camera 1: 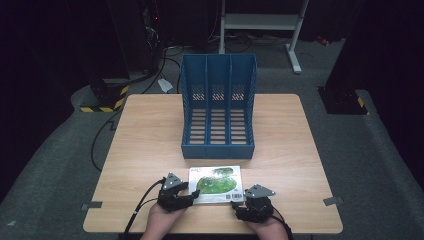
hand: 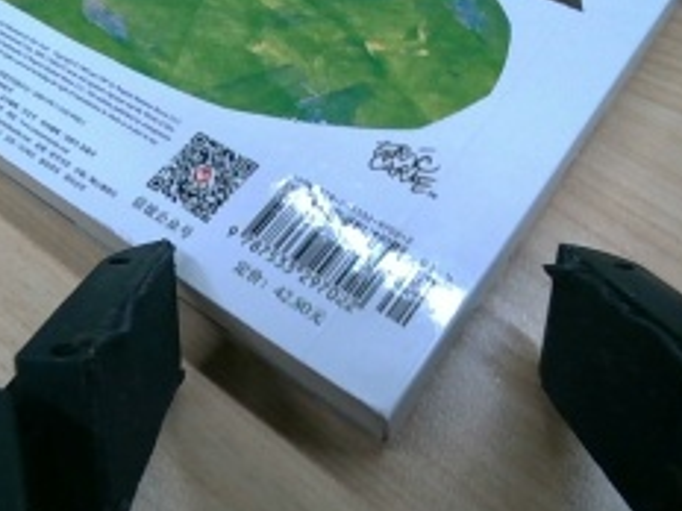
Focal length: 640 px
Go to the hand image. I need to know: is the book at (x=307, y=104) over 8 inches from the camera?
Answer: no
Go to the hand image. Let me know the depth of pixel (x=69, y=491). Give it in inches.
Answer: roughly 2.5 inches
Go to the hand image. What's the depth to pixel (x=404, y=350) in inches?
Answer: roughly 3.3 inches
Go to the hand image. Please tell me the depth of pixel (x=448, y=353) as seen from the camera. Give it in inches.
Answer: roughly 4.3 inches
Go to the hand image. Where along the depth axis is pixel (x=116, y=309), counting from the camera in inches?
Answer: roughly 2.7 inches
